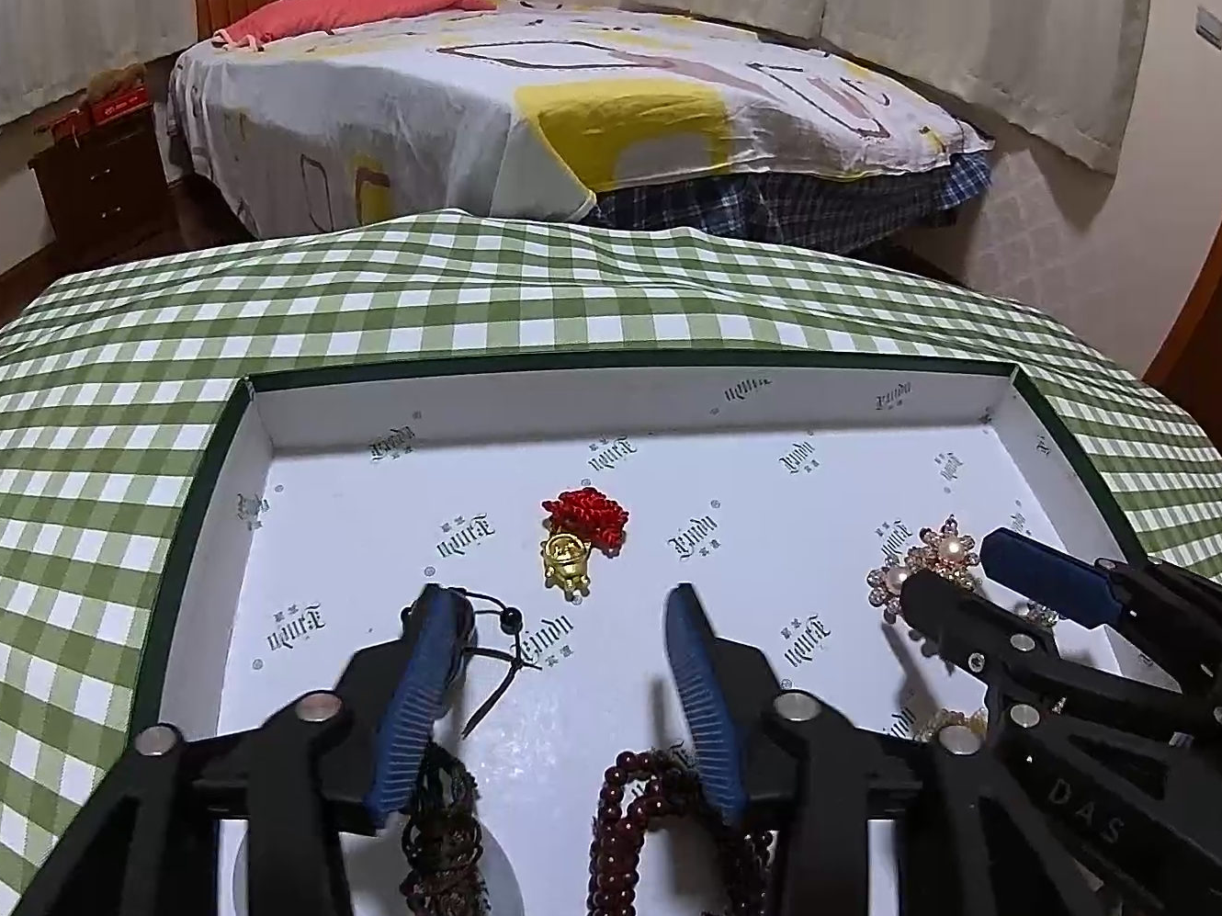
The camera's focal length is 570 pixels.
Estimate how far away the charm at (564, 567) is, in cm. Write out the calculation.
True size ≈ 1.8 cm
Opposite edges: (564, 592), (565, 533)
Apparent size = √((565 - 564)² + (592 - 533)²) = 59 px
Depth = focal length × true size / apparent size = 570 × 1.8 / 59 = 17.4 cm
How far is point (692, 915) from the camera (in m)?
0.099
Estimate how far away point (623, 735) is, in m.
0.132
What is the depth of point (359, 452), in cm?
19.2
